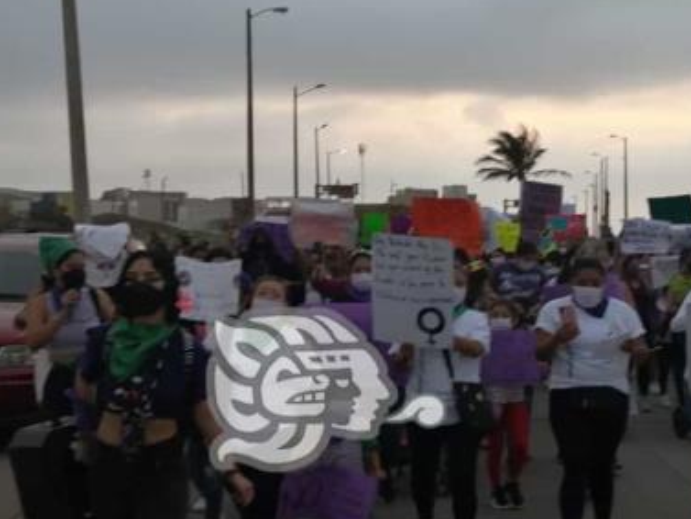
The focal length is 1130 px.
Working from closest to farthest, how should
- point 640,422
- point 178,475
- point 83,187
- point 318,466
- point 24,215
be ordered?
point 178,475 → point 318,466 → point 640,422 → point 83,187 → point 24,215

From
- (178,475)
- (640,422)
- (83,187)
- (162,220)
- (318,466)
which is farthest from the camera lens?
(162,220)

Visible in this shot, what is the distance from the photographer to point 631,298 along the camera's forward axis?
11864mm

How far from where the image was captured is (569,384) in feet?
20.1

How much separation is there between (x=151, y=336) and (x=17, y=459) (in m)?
0.65

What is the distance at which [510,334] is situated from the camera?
305 inches

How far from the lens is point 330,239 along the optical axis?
551 inches

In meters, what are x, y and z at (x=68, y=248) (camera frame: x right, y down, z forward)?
(-1.68, -0.06, 7.10)

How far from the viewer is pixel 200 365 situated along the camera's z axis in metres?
4.24

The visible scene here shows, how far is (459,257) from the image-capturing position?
963 centimetres

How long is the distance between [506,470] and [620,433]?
2208 millimetres

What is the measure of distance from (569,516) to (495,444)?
6.19 ft

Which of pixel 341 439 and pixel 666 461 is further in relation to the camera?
pixel 666 461

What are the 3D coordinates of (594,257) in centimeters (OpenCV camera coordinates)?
(145, -1, 651)

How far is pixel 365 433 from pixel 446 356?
716 mm

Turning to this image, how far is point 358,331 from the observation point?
22.2 ft

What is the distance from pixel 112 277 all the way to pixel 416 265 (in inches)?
104

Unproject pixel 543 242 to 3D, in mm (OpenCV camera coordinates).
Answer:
(3816, -318, 21606)

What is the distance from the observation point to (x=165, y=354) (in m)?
4.15

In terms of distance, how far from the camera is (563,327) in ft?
19.9

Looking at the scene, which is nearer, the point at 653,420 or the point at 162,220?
the point at 653,420

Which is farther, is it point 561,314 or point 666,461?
point 666,461

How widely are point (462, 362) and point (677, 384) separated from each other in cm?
491
